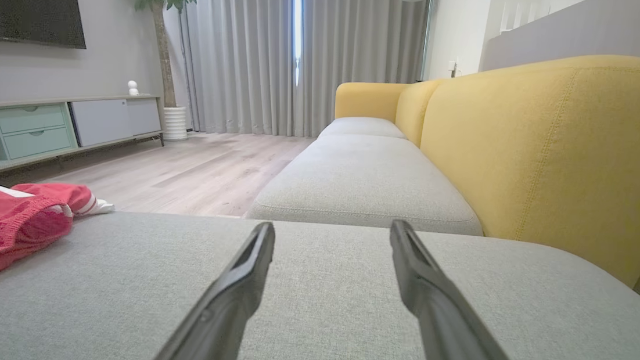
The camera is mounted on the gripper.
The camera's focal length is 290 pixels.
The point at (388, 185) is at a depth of 0.7 m.
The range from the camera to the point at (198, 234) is 0.4 m.
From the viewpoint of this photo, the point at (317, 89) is 3.7 m away.
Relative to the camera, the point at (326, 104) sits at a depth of 3.7 m.
